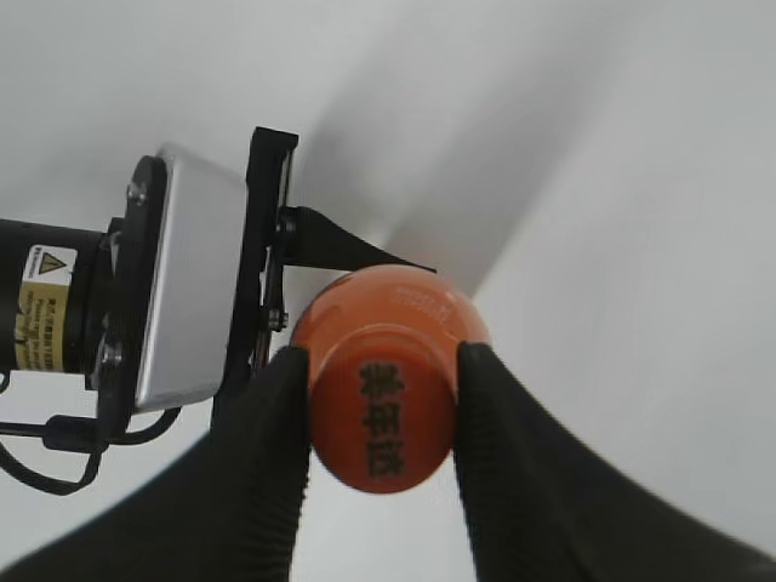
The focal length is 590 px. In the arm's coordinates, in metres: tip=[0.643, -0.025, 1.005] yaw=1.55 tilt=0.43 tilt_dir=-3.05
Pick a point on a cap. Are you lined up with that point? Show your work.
Cap: at (382, 408)
Spot straight below the gripper: (385, 393)
Offset right in the picture ~ 0.000 m
Offset up in the picture ~ -0.001 m
Picture right, in the arm's axes = (cos(yaw), sin(yaw)) = (cos(1.55), sin(1.55)) = (0.021, 1.000)
Picture up, in the arm's axes = (-sin(yaw), cos(yaw)) = (-1.000, 0.021)
Move = offset right * picture right + offset up * picture up = 0.000 * (0.021, 1.000) + (-0.001) * (-1.000, 0.021) = (0.001, 0.000) m
Goal = tip + move = (0.643, -0.025) + (0.001, 0.000) = (0.644, -0.025) m
Distance to move = sqrt(0.001**2 + 0.000**2) = 0.001 m
Lined up (within 0.02 m)? 0.001 < 0.02, so yes
